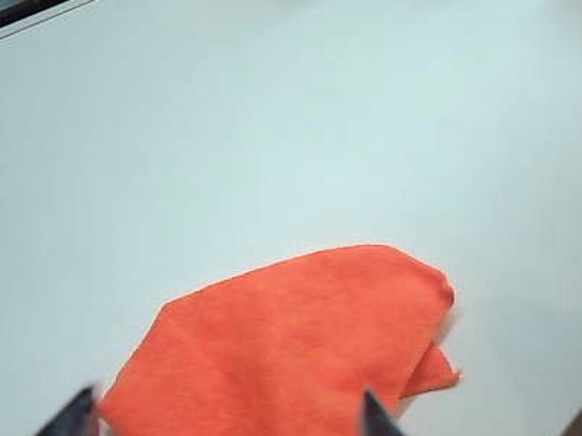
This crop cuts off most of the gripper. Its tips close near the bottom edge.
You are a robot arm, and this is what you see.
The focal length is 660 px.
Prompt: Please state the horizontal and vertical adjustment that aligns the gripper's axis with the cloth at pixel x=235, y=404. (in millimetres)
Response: Left by 22 millimetres; down by 205 millimetres.

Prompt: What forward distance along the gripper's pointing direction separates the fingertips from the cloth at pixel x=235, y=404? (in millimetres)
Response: Approximately 176 millimetres.

